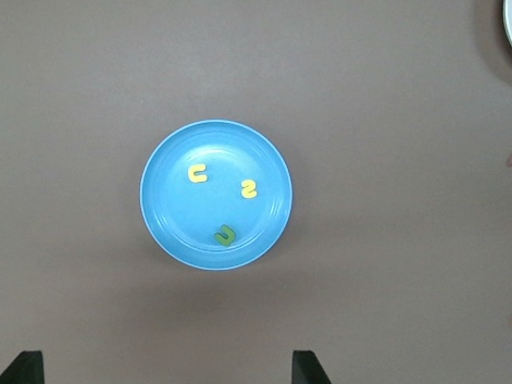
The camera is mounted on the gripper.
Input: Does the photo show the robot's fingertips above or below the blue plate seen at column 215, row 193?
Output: Below.
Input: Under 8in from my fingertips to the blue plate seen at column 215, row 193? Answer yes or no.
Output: No.
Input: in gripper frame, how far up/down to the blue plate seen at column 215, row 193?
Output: Up 1.4in.
